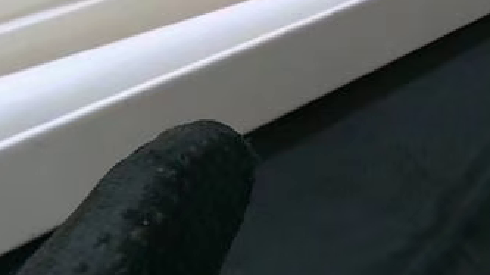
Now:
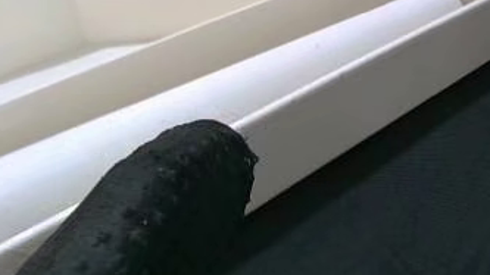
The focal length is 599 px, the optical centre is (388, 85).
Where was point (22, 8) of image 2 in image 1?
out of view
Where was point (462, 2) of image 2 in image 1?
out of view
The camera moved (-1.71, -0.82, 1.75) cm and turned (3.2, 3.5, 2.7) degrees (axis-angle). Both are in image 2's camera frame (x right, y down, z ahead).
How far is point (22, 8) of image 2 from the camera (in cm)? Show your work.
Same point in image 1: out of view, so can't triangulate
Depth by eye ≈ 25.1 cm
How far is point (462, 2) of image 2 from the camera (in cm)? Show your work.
Same point in image 1: out of view, so can't triangulate
Depth by eye ≈ 28.2 cm
